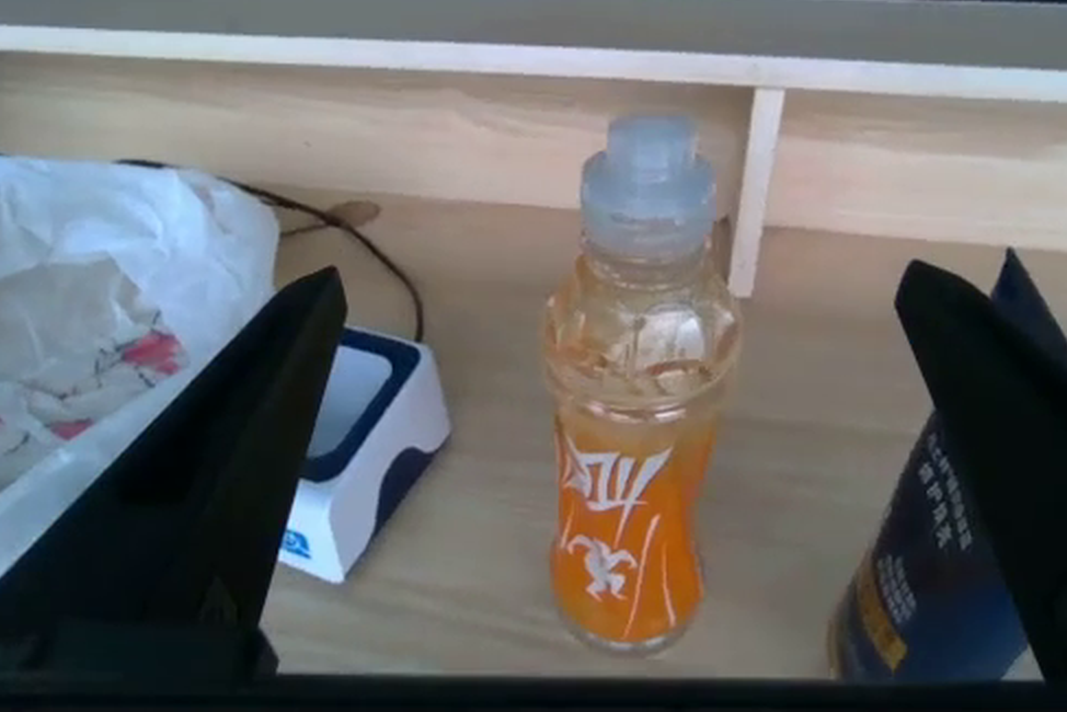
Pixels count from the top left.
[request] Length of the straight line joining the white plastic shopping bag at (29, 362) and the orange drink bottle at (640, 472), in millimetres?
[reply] approx. 466 mm
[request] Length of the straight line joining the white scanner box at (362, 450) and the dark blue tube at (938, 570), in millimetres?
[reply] approx. 244 mm
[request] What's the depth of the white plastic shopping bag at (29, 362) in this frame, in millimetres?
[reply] approx. 487 mm
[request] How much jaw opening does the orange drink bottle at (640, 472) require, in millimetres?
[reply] approx. 58 mm
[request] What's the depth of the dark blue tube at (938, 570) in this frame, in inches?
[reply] approx. 8.8 in
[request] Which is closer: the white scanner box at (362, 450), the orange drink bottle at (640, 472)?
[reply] the orange drink bottle
